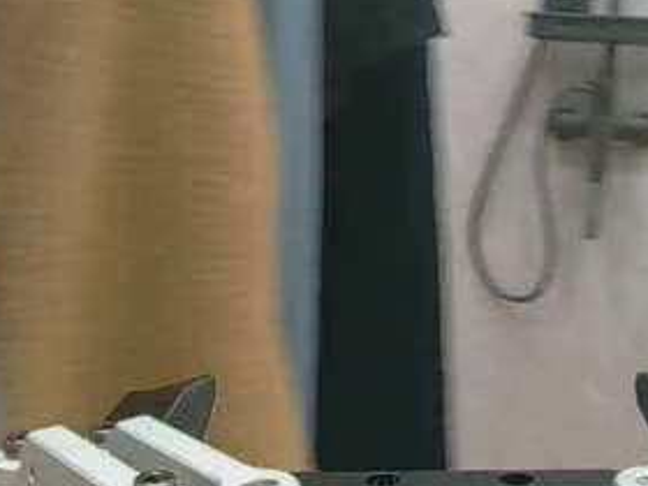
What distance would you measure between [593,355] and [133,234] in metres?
1.489

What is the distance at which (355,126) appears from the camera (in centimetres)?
46.6

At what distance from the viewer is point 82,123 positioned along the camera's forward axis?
0.815ft

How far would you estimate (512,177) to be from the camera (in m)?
1.630

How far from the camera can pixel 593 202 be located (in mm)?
1517

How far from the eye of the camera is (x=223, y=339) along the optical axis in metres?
0.270

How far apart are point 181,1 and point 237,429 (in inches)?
4.96

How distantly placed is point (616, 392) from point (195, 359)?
58.58 inches

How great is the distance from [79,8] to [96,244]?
0.064 m

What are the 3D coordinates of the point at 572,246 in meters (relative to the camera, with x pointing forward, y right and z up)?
(1.616, 0.447, -0.006)

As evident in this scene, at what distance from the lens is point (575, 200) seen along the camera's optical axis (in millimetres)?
1600

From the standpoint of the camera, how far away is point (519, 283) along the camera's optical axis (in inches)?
65.19

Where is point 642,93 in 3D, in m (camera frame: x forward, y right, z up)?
(1.537, 0.552, 0.259)

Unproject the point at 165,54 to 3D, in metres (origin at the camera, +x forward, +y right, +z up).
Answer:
(0.259, -0.045, 0.054)

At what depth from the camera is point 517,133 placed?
1.614 m

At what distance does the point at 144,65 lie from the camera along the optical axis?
25.7 centimetres

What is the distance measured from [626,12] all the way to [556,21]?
16.5cm
